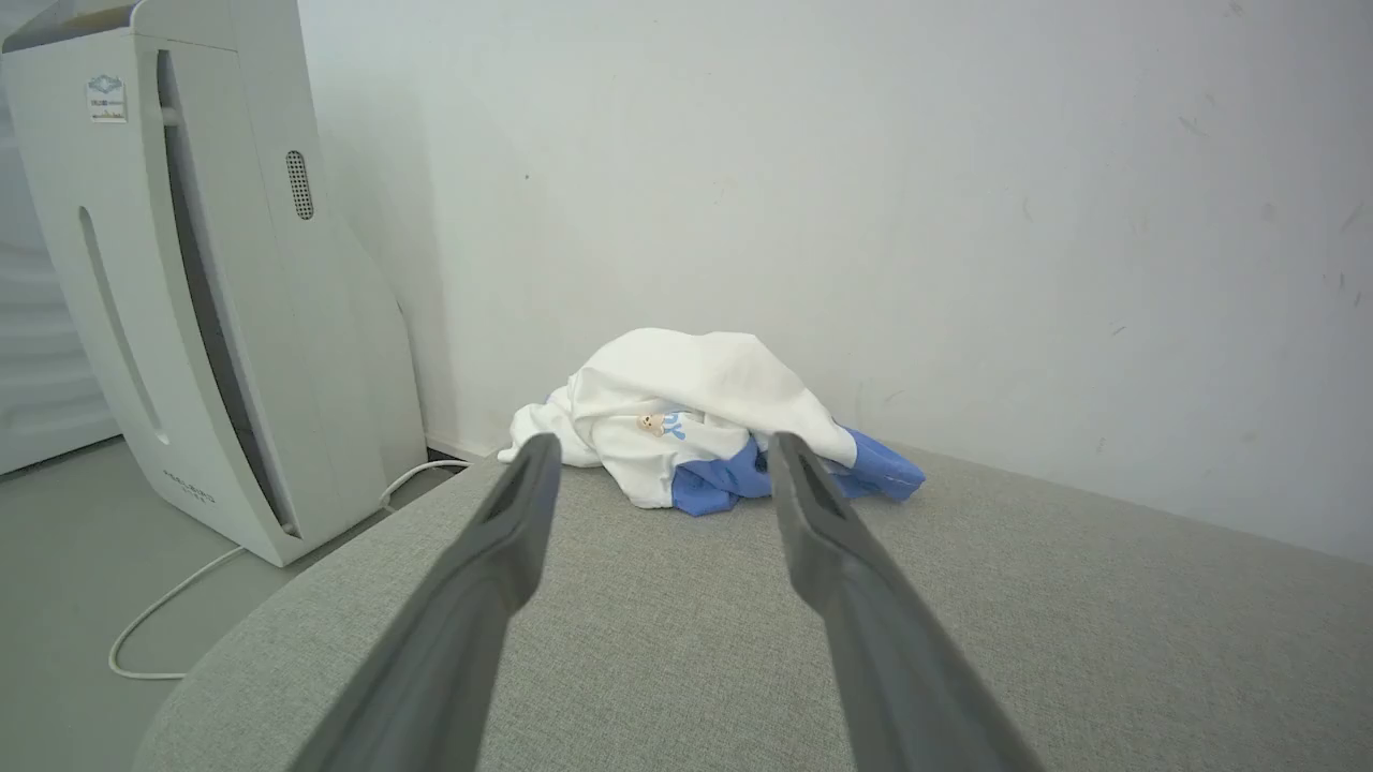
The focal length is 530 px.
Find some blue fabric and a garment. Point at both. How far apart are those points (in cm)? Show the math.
Blue fabric: pixel (717, 480), depth ≈ 36.9 cm
Garment: pixel (674, 403), depth ≈ 39.0 cm
Offset in the image plane ≈ 6.0 cm
Depth offset = 39.0 - 36.9 = 2.1 cm
Straight-line distance = √(offset in the image plane² + depth offset²) = √(6.0² + 2.1²) = 6.4 cm
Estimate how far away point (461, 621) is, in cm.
6.5
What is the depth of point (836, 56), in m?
0.57
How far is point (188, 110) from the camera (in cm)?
55.2
